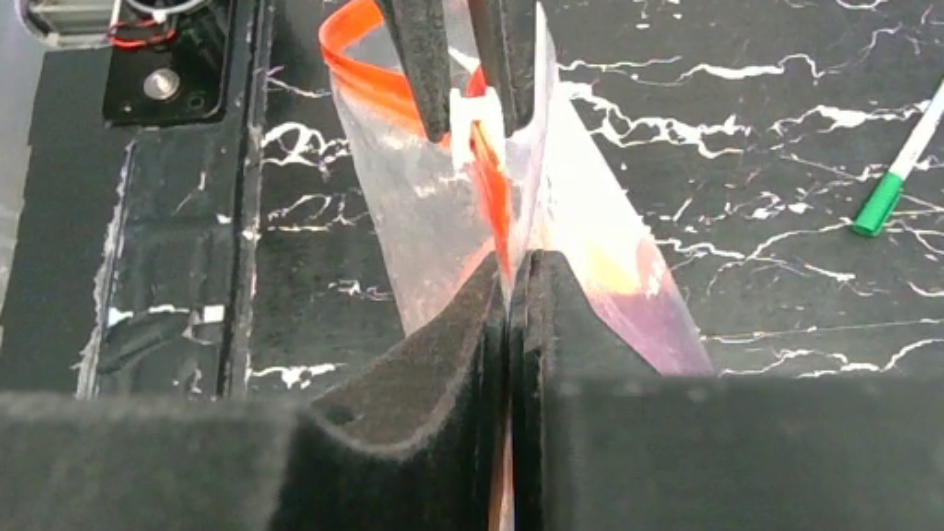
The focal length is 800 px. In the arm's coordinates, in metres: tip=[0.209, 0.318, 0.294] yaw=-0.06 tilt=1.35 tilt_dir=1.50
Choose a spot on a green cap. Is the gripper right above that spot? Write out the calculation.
Green cap: pixel (878, 209)
Where the gripper would land: (525, 458)
Gap right in the image ≈ 0.196 m
Gap up in the image ≈ 0.127 m
Image right, in the arm's axes = (cos(yaw), sin(yaw)) = (cos(-0.06), sin(-0.06)) = (0.998, -0.060)
Image up, in the arm's axes = (-sin(yaw), cos(yaw)) = (0.060, 0.998)
Move = gap right · image right + gap up · image up = 0.196 · (0.998, -0.060) + 0.127 · (0.060, 0.998) = (0.203, 0.115) m
Goal = tip + move = (0.209, 0.318) + (0.203, 0.115) = (0.412, 0.433) m
Distance to move = √(0.203² + 0.115²) = 0.233 m
Lined up (within 0.02 m)? 0.233 ≥ 0.02, so no
